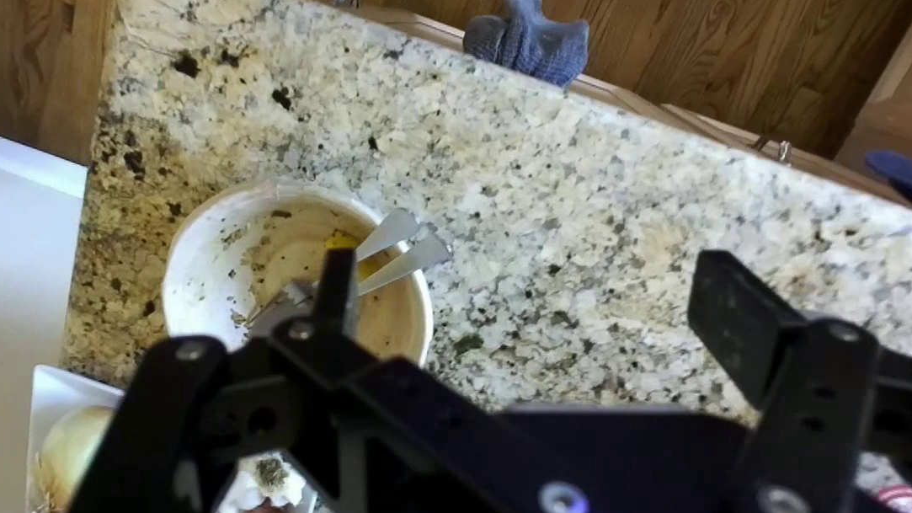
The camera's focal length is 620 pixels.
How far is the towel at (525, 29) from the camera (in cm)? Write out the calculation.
Physical size ≈ 10.5 cm
Endpoints: (483, 15), (588, 52)
Size in pixels = √((588 - 483)² + (52 - 15)²) = 111 px
Depth = focal length · physical size / size in pixels = 620 · 10.5 / 111 = 58.6 cm
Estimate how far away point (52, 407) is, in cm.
55.6
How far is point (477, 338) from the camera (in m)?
0.505
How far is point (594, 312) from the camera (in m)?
0.481
